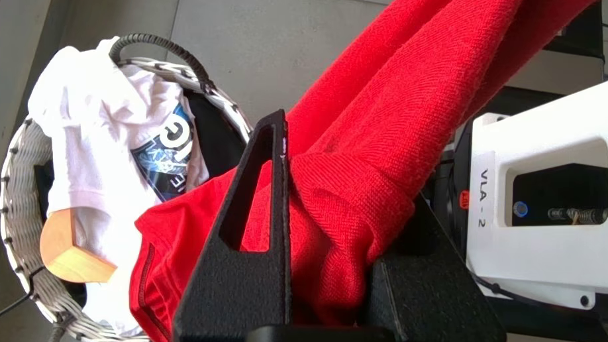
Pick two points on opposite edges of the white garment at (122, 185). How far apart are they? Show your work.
Actual size ≈ 20.9 cm
Endpoints: (48, 201), (206, 169)
Size in the image = √((206 - 48)² + (201 - 169)²) = 161 px
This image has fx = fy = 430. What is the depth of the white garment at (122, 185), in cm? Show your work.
Depth = focal length · actual size / size in the image = 430 · 20.9 / 161 = 55.8 cm
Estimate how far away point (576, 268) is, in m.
0.311
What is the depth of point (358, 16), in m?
1.026
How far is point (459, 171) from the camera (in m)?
0.518
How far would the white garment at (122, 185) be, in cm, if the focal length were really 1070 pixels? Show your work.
Depth = focal length · actual size / size in the image = 1070 · 20.9 / 161 = 138.9 cm
